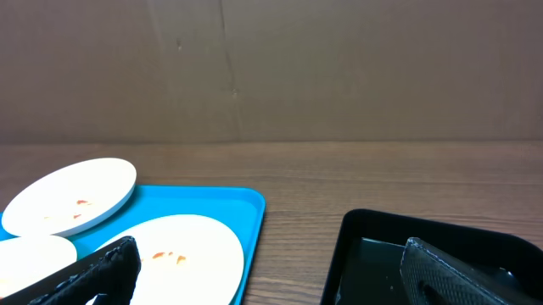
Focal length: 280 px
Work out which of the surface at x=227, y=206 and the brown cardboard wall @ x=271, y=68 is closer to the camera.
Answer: The surface at x=227, y=206
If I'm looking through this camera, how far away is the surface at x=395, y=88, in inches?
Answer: 21.6 in
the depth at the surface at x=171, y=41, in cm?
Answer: 57.7 cm
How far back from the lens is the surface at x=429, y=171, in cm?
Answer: 48.0 cm
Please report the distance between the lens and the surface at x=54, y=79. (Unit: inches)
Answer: 26.2 in
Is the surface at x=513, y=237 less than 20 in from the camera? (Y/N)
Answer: Y
